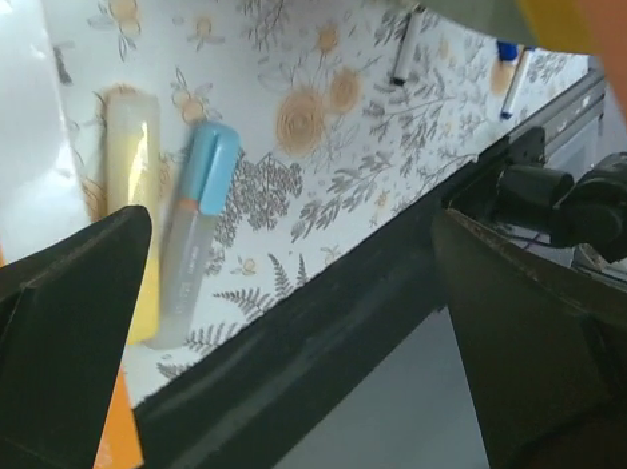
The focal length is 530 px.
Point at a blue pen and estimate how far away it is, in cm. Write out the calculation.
Position in the image: (214, 155)
Opposite edges: (163, 349), (221, 125)
Size in the image = sqrt((221 - 163)**2 + (349 - 125)**2) = 231 px
Physical size ~ 11.8 cm
Depth = focal length * physical size / size in the image = 530 * 11.8 / 231 = 27.1 cm
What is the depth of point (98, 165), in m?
0.235
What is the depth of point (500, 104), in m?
0.500
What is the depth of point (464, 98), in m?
0.451
